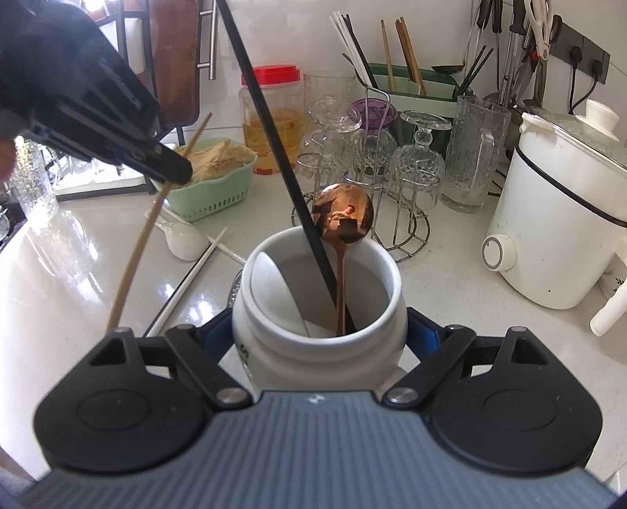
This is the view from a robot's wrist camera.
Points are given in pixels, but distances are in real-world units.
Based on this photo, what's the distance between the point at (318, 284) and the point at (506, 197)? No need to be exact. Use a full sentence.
The Euclidean distance from the point at (318, 284) to the point at (506, 197) measures 27 cm.
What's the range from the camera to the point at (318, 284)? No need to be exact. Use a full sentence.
The estimated depth of the point at (318, 284) from the camera is 13 cm.
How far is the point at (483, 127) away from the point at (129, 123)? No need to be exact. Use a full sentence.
Between the point at (483, 127) and the point at (129, 123), the distance is 36 cm.
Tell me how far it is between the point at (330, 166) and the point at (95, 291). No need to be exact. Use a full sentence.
The straight-line distance between the point at (330, 166) and the point at (95, 291) is 32 cm.
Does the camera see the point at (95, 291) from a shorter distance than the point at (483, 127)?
Yes
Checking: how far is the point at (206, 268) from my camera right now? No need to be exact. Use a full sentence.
Relative to the camera, the point at (206, 268) sits at a depth of 29 cm.
